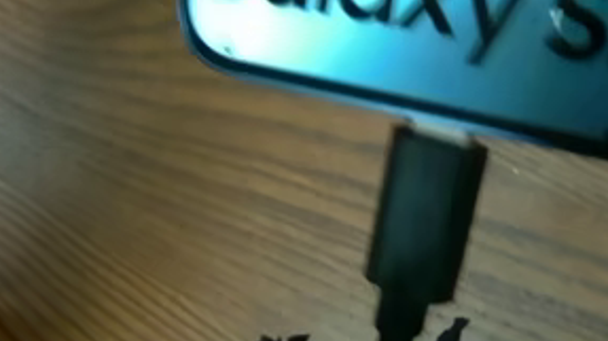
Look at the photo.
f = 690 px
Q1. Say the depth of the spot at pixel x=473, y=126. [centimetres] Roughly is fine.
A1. 8 cm or so.

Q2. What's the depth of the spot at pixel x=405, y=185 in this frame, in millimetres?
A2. I'd estimate 85 mm.

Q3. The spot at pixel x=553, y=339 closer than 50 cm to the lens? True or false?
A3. true

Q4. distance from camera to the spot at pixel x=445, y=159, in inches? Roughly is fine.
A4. It's 3 in away.

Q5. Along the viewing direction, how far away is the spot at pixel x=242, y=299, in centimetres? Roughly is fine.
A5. 31 cm, roughly.

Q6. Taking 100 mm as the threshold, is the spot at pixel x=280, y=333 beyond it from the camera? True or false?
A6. true

